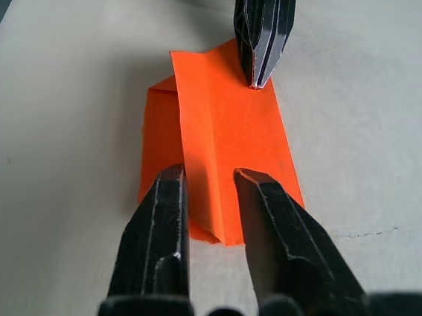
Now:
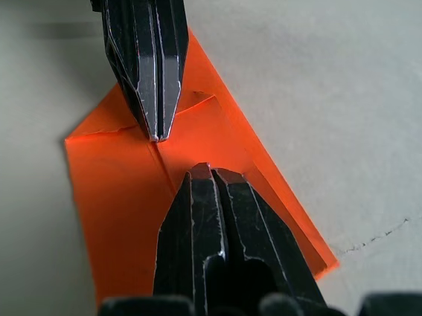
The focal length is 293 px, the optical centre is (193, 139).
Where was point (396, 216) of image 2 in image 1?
[388, 223]
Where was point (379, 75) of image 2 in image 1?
[403, 116]
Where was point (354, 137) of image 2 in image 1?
[370, 158]
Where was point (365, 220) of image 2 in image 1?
[364, 219]
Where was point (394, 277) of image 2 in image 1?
[375, 263]
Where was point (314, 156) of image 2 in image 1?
[335, 164]
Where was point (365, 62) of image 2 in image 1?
[393, 103]
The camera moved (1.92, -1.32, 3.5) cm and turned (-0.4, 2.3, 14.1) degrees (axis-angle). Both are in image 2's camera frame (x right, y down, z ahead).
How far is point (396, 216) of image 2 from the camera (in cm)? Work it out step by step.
Same point in image 1: (388, 223)
Lens distortion: small
Corrected for the turn = (388, 223) rotated by (0.4, -2.3, -14.1) degrees = (385, 171)
Disparity in y = 171 − 216 = -45 px
Pixels from centre = 171 − 139 = 32 px
Depth = (focal length × move down − pixels from centre × move ahead) / disparity = (293 × (-1.32) − 32 × 3.5) / (-45) = (-386.76 − 112) / (-45) = -498.76 / (-45) = 11.1 cm
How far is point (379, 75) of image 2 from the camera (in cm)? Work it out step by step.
Same point in image 1: (403, 116)
Lens distortion: small
Corrected for the turn = (403, 116) rotated by (0.4, -2.3, -14.1) degrees = (374, 67)
Disparity in y = 67 − 75 = -8 px, too small to triangulate
Depth ≈ 16.1 cm
